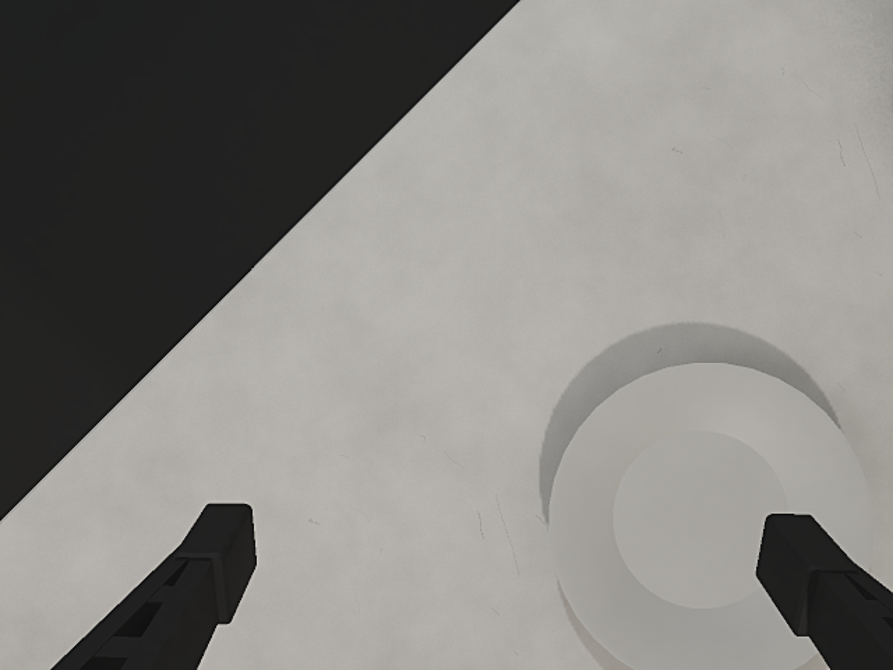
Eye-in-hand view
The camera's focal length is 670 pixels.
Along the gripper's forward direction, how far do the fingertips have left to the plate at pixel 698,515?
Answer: 20.8 cm.
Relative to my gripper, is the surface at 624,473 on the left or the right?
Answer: Right.
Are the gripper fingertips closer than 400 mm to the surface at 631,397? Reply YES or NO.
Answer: YES.
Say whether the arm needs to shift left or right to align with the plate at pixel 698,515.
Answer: Right.
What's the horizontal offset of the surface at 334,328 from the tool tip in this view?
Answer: Left by 7.5 cm.
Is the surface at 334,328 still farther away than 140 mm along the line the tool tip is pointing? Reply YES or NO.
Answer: YES.
